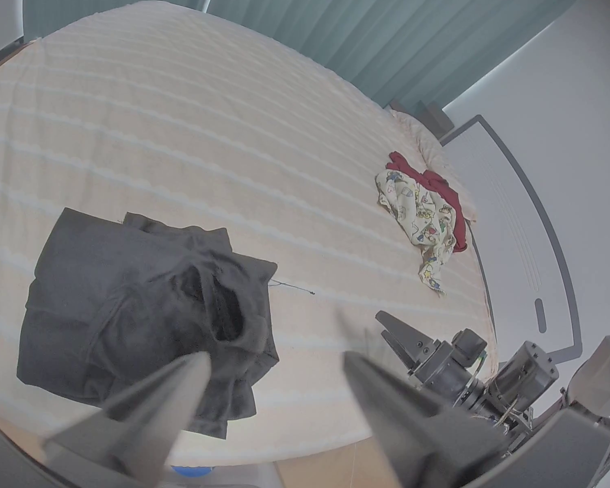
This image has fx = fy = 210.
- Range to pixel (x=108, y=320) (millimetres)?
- Estimated at 145 mm.
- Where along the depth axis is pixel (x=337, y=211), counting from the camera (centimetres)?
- Approximately 44 cm.
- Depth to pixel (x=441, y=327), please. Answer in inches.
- About 21 in from the camera.
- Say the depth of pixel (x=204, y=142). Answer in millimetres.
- I'd say 318 mm.
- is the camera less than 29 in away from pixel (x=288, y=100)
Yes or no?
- yes
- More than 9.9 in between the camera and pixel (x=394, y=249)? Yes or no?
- yes
